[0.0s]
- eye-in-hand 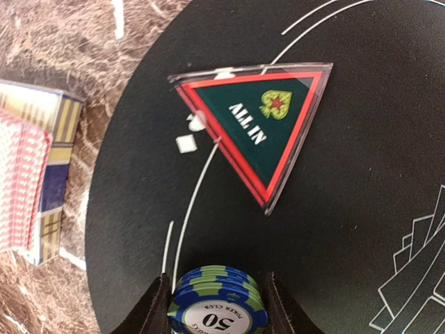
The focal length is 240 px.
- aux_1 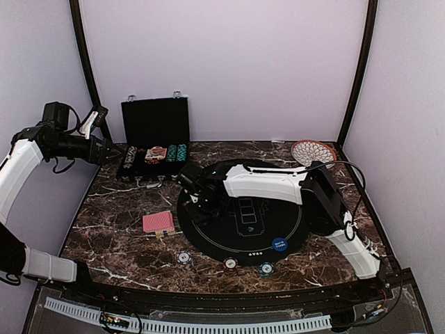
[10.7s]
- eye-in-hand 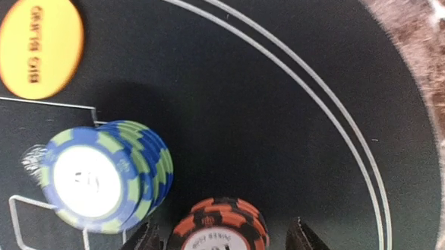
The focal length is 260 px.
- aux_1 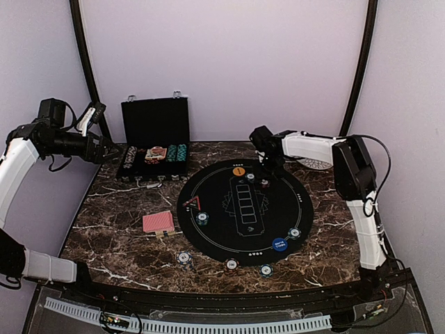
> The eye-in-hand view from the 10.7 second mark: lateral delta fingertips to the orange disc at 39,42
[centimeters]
Just about 8.2 cm to the left.
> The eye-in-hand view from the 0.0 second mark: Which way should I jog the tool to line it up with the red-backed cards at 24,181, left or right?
Confirmed: left.
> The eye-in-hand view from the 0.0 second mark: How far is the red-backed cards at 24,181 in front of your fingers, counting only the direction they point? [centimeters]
Close to 0.7 cm.
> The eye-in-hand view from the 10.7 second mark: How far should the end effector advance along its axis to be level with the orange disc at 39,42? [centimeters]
3.3 cm in the pointing direction.
